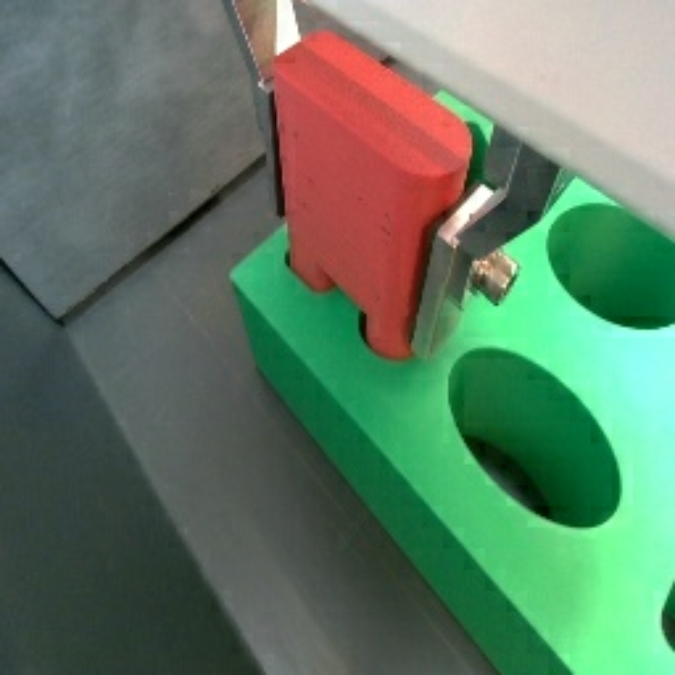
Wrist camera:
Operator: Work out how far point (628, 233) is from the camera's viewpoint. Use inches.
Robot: The camera is 6.9 inches from point (628, 233).
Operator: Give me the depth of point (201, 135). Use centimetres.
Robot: Depth: 26.8 centimetres.
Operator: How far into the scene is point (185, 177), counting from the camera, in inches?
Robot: Close to 10.4 inches.
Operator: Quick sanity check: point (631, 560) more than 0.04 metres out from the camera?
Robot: yes
